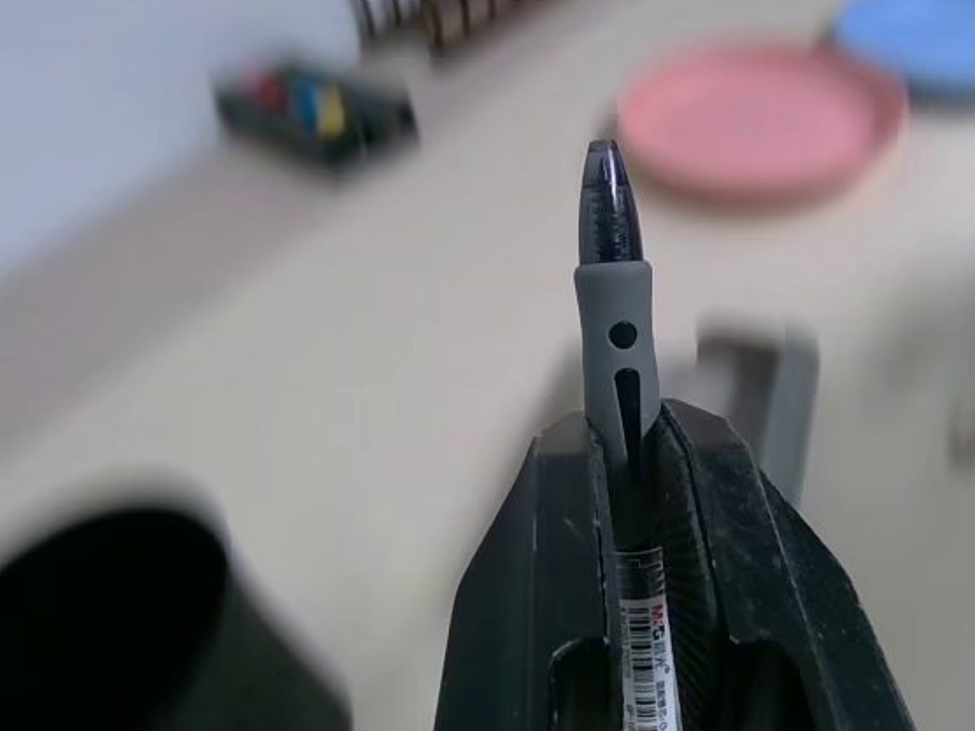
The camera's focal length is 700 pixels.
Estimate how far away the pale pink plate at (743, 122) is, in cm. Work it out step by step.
True size ≈ 18.3 cm
Endpoints: (618, 122), (903, 122)
Size in pixels = 903 - 618 = 285 px
Distance = focal length * true size / size in pixels = 700 * 18.3 / 285 = 44.9 cm
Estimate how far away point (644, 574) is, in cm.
9.2
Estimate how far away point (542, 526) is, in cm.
6.8
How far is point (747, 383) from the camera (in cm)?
32.2
